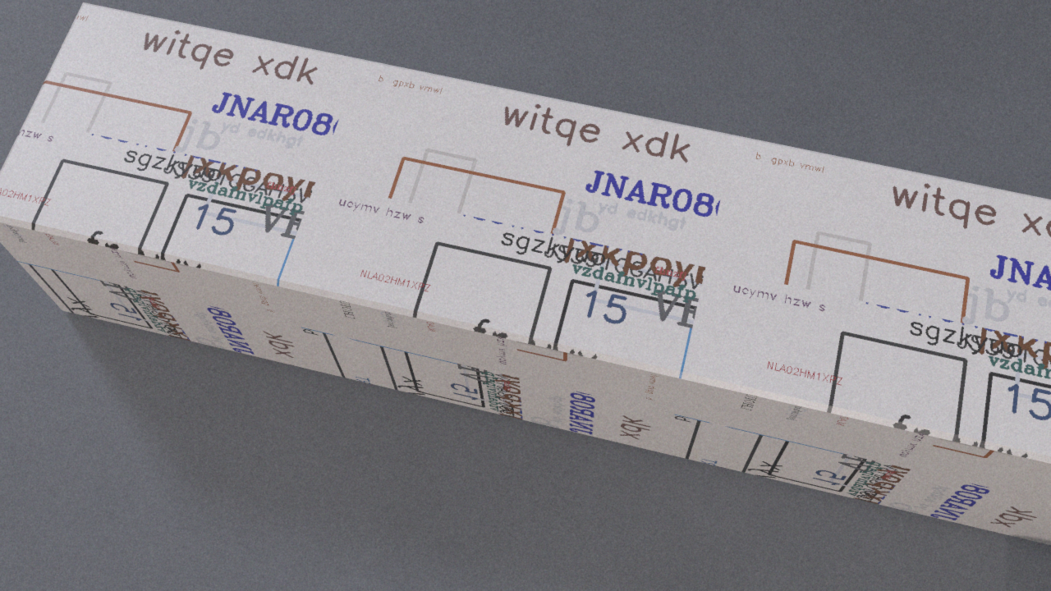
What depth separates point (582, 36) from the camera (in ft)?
0.831

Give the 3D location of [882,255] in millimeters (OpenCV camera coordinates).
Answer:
(54, -6, 189)

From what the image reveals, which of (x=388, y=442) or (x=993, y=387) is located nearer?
(x=993, y=387)

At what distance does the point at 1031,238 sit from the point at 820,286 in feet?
0.110

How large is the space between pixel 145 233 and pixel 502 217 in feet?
0.182

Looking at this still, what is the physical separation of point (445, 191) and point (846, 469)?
0.078 m

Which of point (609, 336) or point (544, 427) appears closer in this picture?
point (609, 336)

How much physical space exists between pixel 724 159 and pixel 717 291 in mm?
23

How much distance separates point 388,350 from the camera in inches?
8.02

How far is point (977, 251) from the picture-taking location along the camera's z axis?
18.9cm

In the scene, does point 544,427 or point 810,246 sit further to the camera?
point 544,427

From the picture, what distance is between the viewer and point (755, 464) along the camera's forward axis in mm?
209

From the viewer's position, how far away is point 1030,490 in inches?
7.37

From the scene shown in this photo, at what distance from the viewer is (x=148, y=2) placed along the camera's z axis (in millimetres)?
259

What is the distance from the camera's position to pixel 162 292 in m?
0.206

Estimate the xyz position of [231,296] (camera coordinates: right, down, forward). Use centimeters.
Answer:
(-4.7, 0.0, 20.0)

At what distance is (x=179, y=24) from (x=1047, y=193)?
0.162 metres

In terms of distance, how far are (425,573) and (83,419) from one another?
0.068 m

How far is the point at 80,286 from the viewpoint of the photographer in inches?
8.44

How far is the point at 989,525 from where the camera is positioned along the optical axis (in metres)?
0.207

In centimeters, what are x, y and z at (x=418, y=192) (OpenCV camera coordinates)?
(-1.7, -1.6, 19.5)
